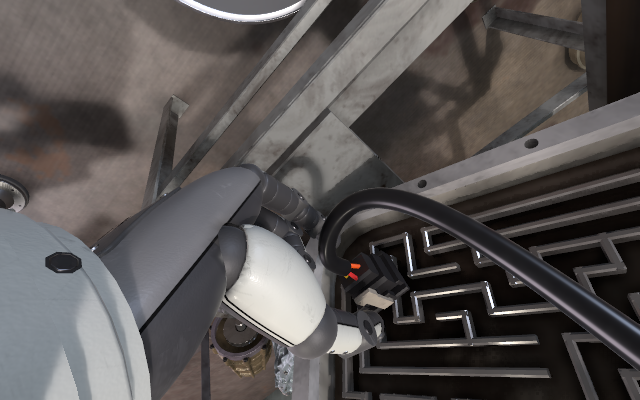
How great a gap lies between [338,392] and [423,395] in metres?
0.055

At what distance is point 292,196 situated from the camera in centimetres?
14.2

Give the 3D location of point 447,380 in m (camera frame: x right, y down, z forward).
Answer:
(0.064, 0.090, 0.141)

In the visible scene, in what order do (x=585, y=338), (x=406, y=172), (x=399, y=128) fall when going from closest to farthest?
(x=585, y=338) → (x=399, y=128) → (x=406, y=172)

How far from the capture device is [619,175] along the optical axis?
12.5 centimetres

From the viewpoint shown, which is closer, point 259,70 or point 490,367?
point 490,367

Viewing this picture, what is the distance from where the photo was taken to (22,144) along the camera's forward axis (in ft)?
1.767

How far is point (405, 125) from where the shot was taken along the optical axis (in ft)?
2.610

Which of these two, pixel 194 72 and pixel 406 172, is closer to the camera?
pixel 194 72

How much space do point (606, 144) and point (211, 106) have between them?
61.9 cm

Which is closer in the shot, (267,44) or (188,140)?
(267,44)

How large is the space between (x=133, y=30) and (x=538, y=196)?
619 millimetres

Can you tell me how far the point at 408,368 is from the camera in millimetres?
149

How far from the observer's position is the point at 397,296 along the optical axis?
16.5 centimetres

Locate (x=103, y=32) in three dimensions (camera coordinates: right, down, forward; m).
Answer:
(-0.362, -0.280, 0.474)

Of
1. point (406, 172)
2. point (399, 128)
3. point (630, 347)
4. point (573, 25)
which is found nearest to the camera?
point (630, 347)

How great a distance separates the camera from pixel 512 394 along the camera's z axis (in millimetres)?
124

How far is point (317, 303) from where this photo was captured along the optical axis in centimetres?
8.6

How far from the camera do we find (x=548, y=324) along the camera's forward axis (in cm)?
12.6

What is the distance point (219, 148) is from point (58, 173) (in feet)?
1.065

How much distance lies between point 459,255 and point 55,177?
0.771 m

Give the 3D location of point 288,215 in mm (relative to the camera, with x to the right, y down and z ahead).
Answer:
(-17, 8, 150)

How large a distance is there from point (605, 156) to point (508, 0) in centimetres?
74.7
